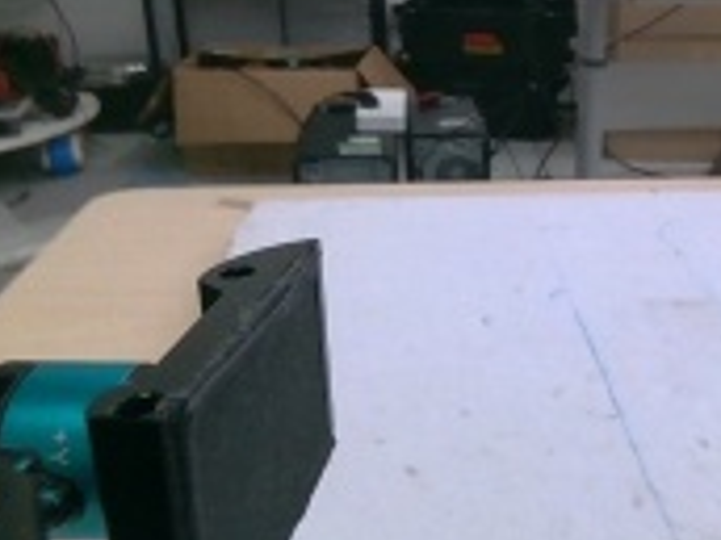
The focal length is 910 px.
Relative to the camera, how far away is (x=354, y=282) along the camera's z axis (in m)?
0.36

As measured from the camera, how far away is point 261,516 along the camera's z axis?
0.280 ft

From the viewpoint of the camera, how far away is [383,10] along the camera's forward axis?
2948 millimetres

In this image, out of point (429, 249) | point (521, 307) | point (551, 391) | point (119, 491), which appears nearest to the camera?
point (119, 491)

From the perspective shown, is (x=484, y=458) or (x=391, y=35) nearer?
(x=484, y=458)

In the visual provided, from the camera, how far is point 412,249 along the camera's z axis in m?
0.39

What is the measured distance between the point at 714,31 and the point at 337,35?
1297 mm

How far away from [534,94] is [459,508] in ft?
8.87

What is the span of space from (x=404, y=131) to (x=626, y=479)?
144.7 cm

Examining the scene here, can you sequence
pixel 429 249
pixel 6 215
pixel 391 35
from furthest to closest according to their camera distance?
1. pixel 391 35
2. pixel 6 215
3. pixel 429 249

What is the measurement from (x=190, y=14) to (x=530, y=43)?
1.20m

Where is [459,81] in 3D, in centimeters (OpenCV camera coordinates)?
(31.7, -59.8, 287.3)

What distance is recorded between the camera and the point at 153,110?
302.4 centimetres

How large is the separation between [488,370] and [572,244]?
110 mm

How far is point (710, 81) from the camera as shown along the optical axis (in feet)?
6.15

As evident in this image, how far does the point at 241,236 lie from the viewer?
1.333ft

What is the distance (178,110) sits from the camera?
2.59m

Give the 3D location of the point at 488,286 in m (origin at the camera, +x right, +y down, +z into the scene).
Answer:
(0.049, 0.006, 0.346)

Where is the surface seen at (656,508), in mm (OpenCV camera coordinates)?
(74, 60, 220)

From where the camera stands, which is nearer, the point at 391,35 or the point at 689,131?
the point at 689,131

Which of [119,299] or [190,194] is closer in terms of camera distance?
[119,299]

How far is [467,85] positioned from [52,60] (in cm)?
128.3

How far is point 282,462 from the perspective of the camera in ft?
0.30
